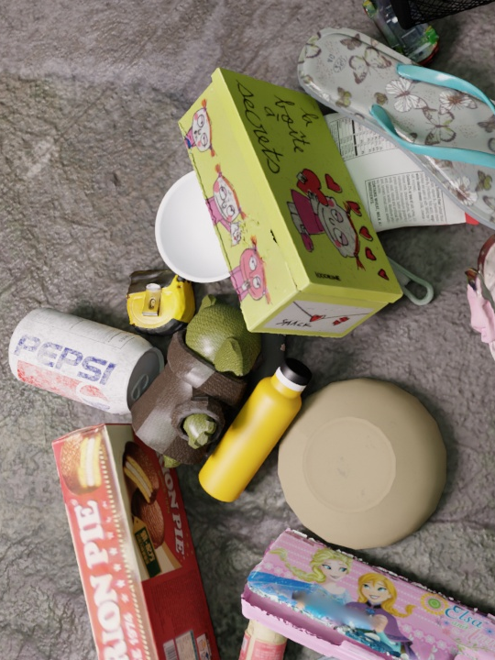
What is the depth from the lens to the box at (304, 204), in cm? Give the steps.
Opposite edges: (217, 70), (336, 336)
Physical span parallel to the image plane: about 24.9 cm
Span in the image = sqrt((336 - 217)^2 + (336 - 70)^2) = 291 px
Focal length: about 840 px
Depth = focal length * physical span / span in the image = 840 * 24.9 / 291 = 71.9 cm
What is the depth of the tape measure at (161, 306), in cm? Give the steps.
Opposite edges: (126, 302), (195, 302)
Physical span parallel to the image plane: about 6.7 cm
Span in the image = 195 - 126 = 69 px
Depth = focal length * physical span / span in the image = 840 * 6.7 / 69 = 81.6 cm
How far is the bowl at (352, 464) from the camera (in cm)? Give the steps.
Opposite edges: (363, 377), (363, 548)
Physical span parallel to the image plane: about 14.9 cm
Span in the image = 548 - 377 = 171 px
Depth = focal length * physical span / span in the image = 840 * 14.9 / 171 = 73.2 cm
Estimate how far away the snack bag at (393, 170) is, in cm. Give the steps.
Opposite edges: (327, 114), (443, 225)
Physical span parallel to the image plane: about 14.4 cm
Span in the image = sqrt((443 - 327)^2 + (225 - 114)^2) = 161 px
Depth = focal length * physical span / span in the image = 840 * 14.4 / 161 = 75.1 cm
